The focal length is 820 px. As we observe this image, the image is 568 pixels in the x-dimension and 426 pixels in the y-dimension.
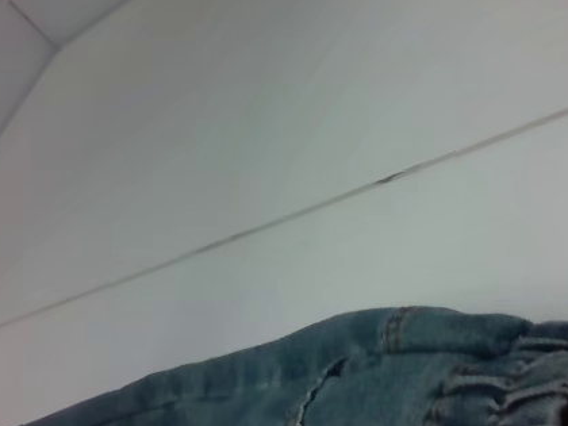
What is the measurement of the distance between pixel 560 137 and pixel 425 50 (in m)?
0.156

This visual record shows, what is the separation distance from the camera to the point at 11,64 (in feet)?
3.719

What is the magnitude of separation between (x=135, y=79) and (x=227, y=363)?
0.554 m

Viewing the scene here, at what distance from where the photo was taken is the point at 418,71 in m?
0.498

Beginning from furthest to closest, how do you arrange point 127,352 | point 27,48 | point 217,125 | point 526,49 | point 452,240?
point 27,48 → point 217,125 → point 127,352 → point 526,49 → point 452,240

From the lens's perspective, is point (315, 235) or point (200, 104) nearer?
point (315, 235)

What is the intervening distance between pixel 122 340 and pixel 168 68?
0.393 meters

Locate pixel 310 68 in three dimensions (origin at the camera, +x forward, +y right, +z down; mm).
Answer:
(605, 19, -106)

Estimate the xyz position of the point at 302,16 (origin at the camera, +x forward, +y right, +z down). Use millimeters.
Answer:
(685, 15, -162)

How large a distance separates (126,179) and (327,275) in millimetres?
330

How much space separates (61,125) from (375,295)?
2.166 feet

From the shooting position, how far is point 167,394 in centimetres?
41.2

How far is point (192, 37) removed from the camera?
851 mm

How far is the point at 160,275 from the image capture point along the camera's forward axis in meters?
0.539

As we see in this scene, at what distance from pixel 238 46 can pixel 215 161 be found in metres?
0.178

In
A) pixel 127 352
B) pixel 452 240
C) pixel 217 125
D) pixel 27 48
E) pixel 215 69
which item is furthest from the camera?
pixel 27 48

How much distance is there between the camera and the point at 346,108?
0.524 meters

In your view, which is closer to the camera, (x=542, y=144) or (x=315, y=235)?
(x=542, y=144)

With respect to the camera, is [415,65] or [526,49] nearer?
[526,49]

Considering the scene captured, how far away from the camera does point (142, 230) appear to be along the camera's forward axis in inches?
23.84

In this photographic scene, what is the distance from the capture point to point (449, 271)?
360 mm

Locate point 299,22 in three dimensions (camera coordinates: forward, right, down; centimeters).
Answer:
(68.1, 1.3, -15.7)

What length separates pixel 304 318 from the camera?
0.405 meters
